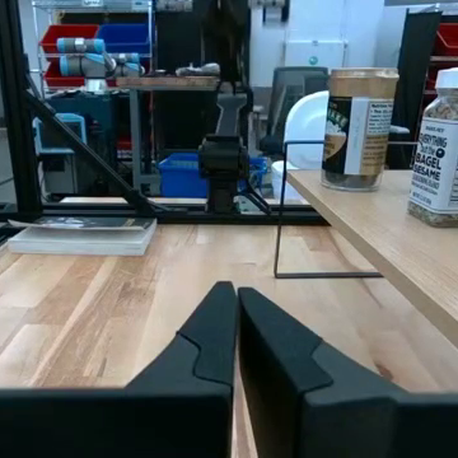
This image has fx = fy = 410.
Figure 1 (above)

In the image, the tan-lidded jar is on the right.
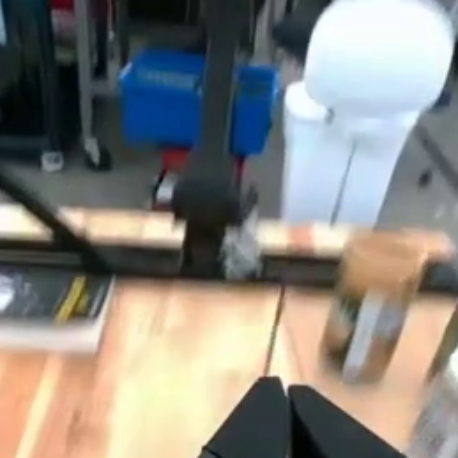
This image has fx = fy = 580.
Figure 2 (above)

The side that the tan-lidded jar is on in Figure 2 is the right.
